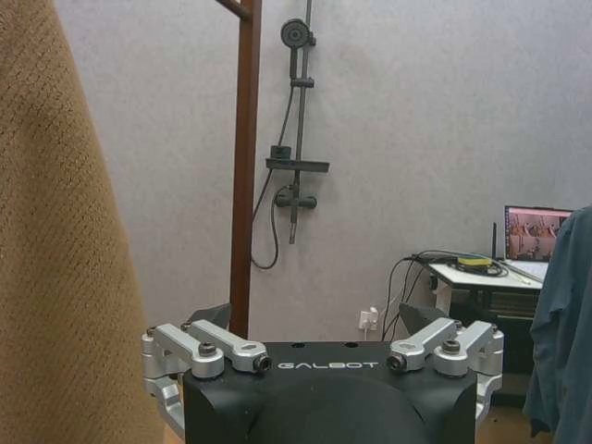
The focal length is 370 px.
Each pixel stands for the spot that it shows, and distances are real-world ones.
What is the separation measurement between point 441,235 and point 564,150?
26.46 inches

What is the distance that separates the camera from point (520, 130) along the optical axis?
5.436ft

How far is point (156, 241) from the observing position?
1.770m

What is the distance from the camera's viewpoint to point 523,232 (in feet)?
4.935

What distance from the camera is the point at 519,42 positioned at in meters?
1.610

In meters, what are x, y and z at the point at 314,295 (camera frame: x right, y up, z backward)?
(0.077, -0.330, -1.781)

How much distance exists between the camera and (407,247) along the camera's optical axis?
173.9cm

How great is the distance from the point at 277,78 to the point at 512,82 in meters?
1.064

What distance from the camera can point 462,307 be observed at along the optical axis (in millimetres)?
1477

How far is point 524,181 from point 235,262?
1466 millimetres

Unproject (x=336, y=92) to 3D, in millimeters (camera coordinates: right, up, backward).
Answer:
(173, 619, -1662)

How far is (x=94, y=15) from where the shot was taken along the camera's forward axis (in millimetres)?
1652

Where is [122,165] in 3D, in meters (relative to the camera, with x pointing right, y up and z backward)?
(-0.836, 0.299, -1.730)

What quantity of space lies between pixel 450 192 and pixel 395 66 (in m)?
0.631

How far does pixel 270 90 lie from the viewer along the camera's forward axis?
5.473 ft

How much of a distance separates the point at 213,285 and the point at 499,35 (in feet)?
5.715

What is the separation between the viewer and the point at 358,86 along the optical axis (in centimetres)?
165.6

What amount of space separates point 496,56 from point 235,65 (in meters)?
1.173
